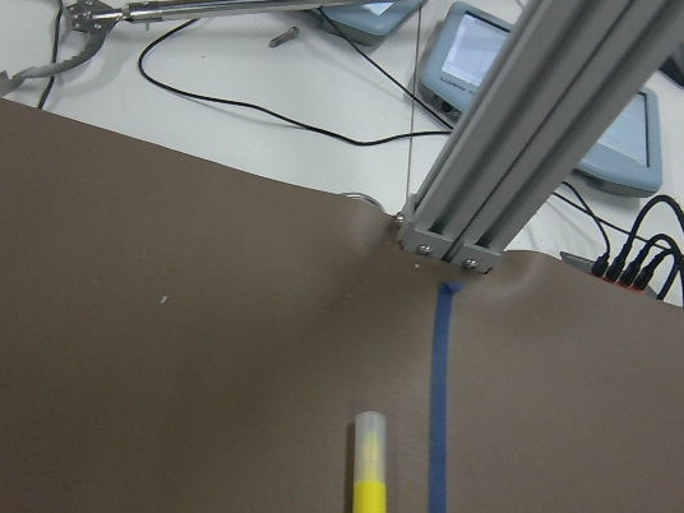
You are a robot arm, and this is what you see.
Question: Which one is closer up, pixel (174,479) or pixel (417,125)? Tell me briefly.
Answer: The nearer one is pixel (174,479).

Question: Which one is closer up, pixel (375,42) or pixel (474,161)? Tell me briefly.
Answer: The nearer one is pixel (474,161).

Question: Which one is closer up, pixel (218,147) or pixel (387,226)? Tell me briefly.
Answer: The nearer one is pixel (387,226).

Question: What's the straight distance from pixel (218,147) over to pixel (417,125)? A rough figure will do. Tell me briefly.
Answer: Estimated: 226 mm.

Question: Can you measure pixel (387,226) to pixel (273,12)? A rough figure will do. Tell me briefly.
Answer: Best guess: 411 mm.

